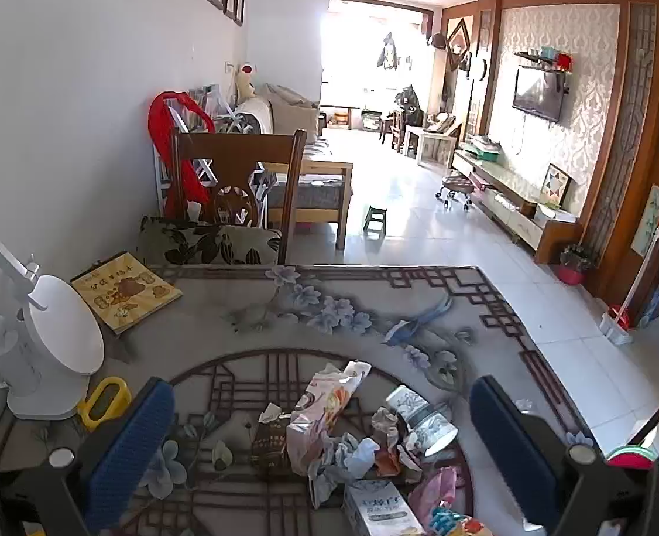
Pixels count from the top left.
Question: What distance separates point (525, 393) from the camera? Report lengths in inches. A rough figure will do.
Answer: 19in

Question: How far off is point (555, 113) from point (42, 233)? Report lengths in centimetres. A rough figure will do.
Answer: 350cm

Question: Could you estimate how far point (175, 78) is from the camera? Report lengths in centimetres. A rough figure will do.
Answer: 121cm

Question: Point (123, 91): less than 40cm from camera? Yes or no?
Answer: no

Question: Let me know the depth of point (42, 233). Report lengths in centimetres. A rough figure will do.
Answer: 51cm

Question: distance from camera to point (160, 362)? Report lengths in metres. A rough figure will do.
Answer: 0.48m

